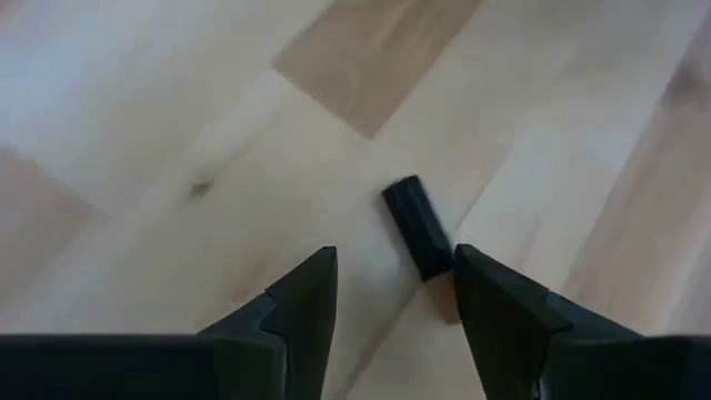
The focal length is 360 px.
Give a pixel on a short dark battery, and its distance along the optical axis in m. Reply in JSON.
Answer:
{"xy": [419, 227], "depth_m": 0.121}

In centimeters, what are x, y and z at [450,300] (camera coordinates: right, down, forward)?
(3.1, 3.4, 12.2)

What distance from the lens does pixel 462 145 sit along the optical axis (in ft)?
0.45

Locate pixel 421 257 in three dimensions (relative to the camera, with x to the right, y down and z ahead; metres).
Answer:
(0.021, 0.019, 0.121)

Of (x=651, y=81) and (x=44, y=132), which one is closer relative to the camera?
(x=44, y=132)

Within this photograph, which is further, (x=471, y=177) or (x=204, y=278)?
(x=471, y=177)

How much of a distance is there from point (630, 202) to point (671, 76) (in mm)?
68

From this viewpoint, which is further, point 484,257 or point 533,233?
point 533,233

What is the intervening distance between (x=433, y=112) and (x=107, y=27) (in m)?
0.12

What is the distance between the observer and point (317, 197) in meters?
0.12

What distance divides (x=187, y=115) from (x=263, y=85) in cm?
2.8

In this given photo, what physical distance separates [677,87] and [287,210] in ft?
0.59

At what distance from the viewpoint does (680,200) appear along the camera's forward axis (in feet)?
0.48

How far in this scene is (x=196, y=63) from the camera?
0.12 meters

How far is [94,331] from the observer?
0.338 ft

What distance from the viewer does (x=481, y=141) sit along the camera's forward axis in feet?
0.45

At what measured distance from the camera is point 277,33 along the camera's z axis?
0.13 metres

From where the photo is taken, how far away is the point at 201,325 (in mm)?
108
